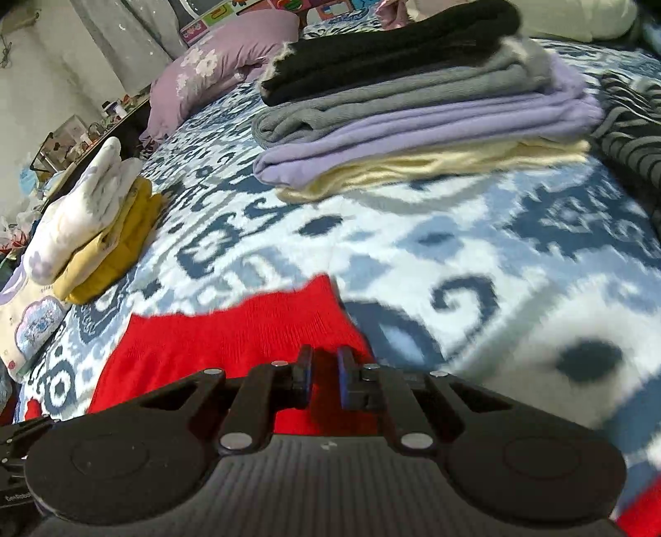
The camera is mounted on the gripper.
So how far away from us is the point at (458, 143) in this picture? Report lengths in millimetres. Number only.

183

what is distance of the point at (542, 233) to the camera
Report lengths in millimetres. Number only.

154

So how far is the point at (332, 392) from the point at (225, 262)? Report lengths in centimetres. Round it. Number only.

17

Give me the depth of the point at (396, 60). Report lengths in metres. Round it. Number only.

0.18

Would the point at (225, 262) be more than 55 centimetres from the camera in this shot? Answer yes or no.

no

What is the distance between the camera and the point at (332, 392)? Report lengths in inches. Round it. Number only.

5

